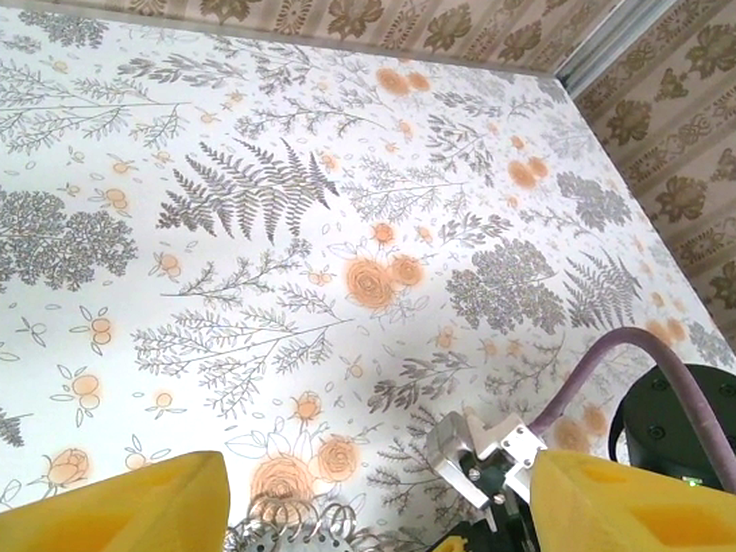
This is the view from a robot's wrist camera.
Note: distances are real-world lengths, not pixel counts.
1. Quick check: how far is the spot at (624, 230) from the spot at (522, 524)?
484 millimetres
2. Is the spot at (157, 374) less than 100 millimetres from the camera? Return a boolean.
false
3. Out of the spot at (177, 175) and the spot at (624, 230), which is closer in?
the spot at (177, 175)
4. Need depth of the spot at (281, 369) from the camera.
354 millimetres
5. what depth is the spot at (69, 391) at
289 millimetres
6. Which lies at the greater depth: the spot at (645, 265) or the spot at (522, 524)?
the spot at (645, 265)
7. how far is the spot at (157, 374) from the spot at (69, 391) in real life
47 millimetres
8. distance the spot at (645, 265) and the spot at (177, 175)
550 millimetres
